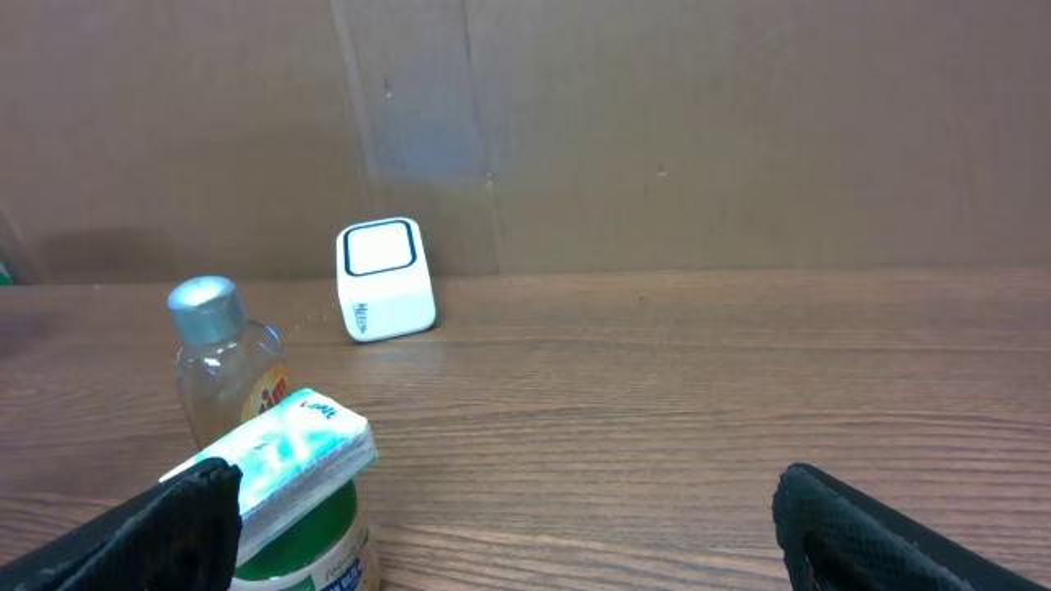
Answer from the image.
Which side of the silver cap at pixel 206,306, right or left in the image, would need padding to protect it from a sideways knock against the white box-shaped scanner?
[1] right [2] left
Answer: 1
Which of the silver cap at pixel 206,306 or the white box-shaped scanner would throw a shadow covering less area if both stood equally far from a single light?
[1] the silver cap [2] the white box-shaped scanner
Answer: 1
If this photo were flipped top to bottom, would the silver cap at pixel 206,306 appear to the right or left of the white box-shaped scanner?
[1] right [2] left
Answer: 2
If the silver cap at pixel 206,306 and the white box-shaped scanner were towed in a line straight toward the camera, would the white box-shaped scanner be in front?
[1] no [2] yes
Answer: 1
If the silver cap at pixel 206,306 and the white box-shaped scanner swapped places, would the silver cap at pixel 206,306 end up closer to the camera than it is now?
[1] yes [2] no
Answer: 2
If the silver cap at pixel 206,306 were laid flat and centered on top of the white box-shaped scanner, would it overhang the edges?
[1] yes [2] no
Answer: 2
